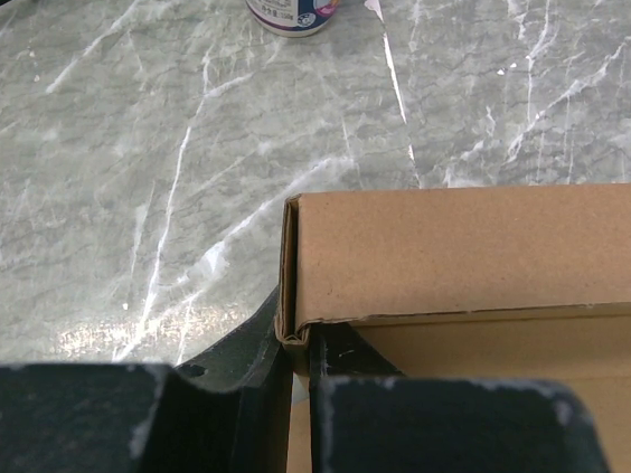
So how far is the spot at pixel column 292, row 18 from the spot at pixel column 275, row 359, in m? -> 0.211 metres
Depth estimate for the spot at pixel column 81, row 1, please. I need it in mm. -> 255 millimetres
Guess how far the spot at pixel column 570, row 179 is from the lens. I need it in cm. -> 25.1 centimetres
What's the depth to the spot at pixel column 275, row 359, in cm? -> 8.6 centimetres
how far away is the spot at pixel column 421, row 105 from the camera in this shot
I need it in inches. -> 10.1 inches
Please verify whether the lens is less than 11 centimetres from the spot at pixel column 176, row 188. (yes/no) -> no
